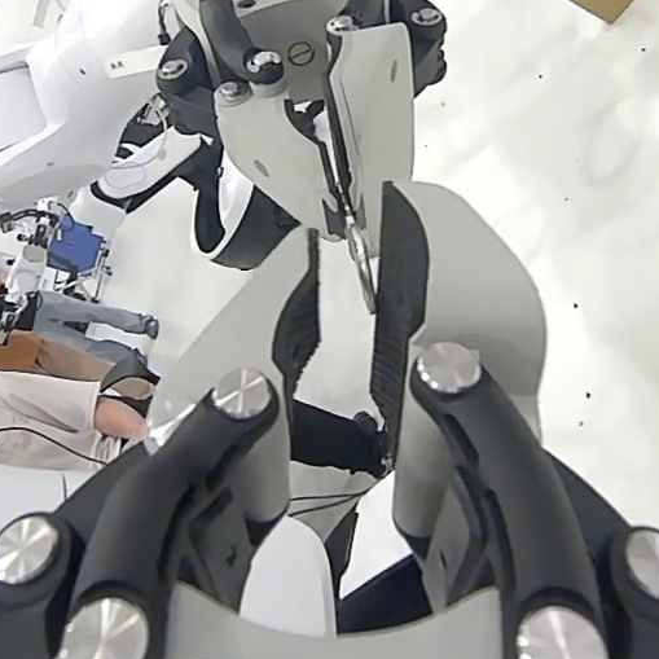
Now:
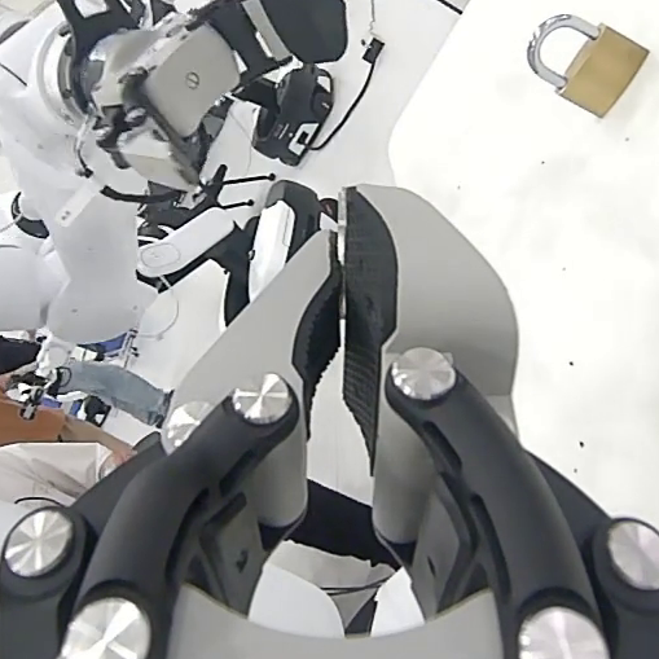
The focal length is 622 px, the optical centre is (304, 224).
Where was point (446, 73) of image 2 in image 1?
out of view
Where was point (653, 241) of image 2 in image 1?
out of view
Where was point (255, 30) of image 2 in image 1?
moved
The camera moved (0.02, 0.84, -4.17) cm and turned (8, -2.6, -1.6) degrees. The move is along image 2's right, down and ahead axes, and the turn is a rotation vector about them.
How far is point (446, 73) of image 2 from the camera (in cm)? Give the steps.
In image 1: out of view, so can't triangulate
Estimated depth ≈ 59.7 cm
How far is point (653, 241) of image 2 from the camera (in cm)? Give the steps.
In image 1: out of view, so can't triangulate
Estimated depth ≈ 28.2 cm
